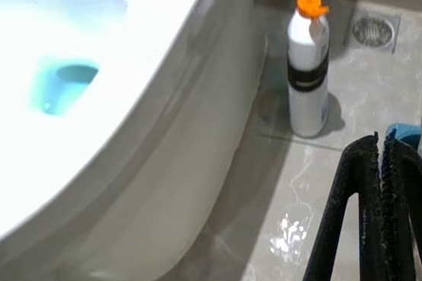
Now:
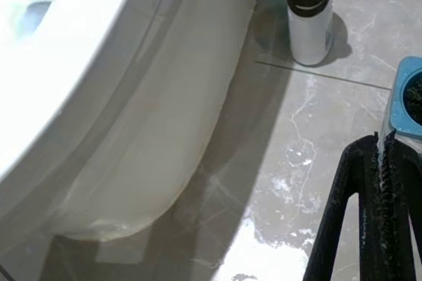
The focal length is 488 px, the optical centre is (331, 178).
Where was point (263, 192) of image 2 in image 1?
[263, 251]
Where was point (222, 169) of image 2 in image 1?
[226, 229]
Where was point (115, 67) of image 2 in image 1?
[150, 117]
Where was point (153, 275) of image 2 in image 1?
out of view
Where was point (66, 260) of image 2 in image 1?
out of view
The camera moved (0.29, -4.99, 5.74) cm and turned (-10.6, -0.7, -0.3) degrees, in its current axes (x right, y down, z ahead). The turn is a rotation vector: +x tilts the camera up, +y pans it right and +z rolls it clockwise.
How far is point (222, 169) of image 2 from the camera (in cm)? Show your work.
In image 1: (226, 229)
Lens distortion: small
With the camera's turn undone = (226, 229) rotated by (10.6, 0.7, 0.3) degrees = (232, 138)
Parallax in y = 138 − 169 = -31 px
Pixels from centre = 138 − 178 = -40 px
Depth = (focal length × move down − pixels from centre × move ahead) / parallax = (488 × (-4.99) − (-40) × 5.74) / (-31) = (-2435.12 − (-229.6)) / (-31) = -2205.52 / (-31) = 71.1 cm
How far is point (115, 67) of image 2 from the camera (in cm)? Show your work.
In image 1: (150, 117)
Lens distortion: small
With the camera's turn undone = (150, 117) rotated by (10.6, 0.7, 0.3) degrees = (150, 22)
Parallax in y = 22 − 67 = -45 px
Pixels from centre = 22 − 178 = -156 px
Depth = (focal length × move down − pixels from centre × move ahead) / parallax = (488 × (-4.99) − (-156) × 5.74) / (-45) = (-2435.12 − (-895.44)) / (-45) = -1539.68 / (-45) = 34.2 cm
